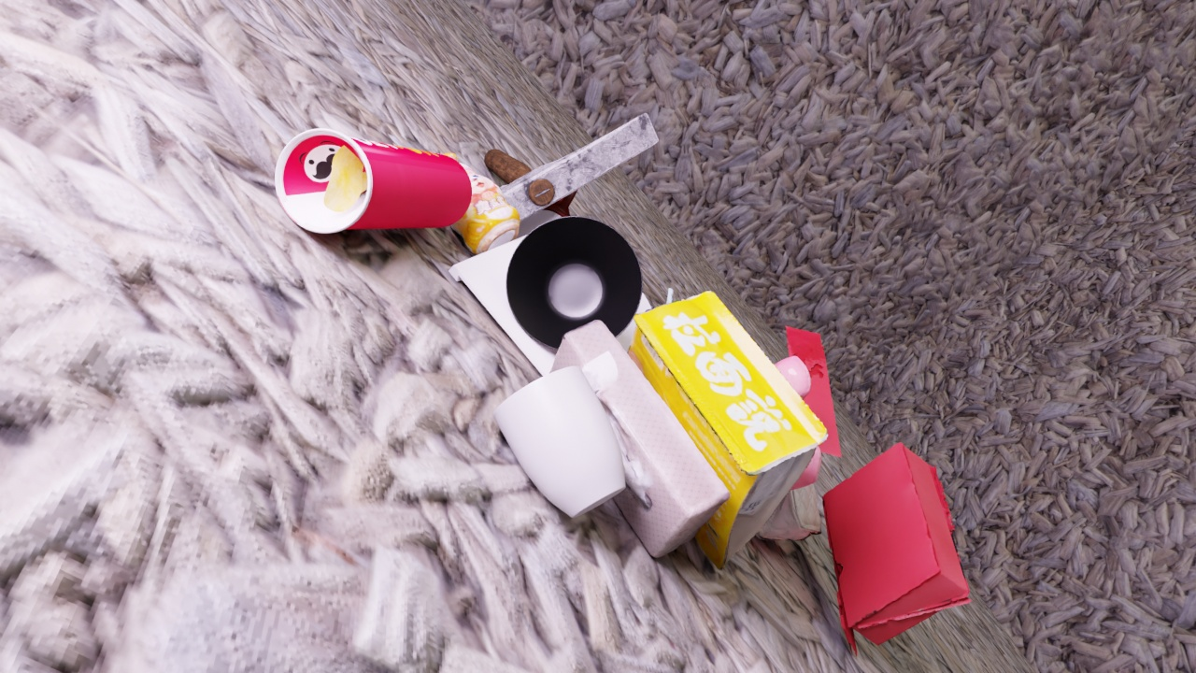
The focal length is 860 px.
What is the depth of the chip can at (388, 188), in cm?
68.2
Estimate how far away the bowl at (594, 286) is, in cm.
80.1
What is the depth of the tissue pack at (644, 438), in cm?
68.4
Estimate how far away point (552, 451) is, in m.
0.584
